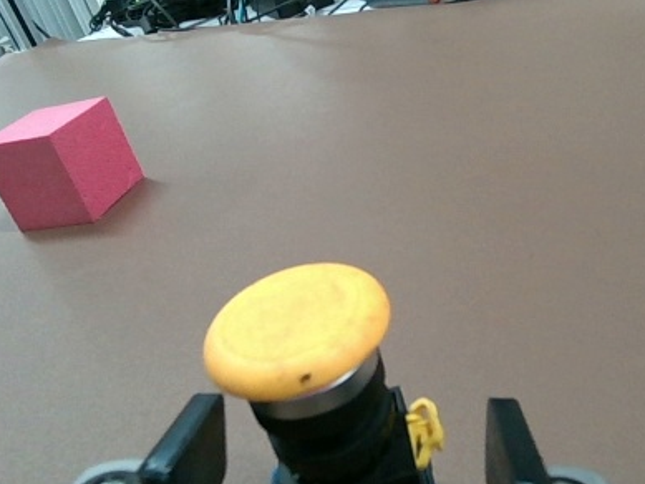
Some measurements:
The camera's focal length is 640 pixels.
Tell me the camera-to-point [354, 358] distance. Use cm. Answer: 12.0 cm.
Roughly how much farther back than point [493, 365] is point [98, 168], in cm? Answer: 20.5 cm.
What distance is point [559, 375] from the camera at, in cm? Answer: 19.2 cm.
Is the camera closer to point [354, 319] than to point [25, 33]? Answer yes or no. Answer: Yes.
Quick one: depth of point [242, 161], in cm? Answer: 42.5 cm.
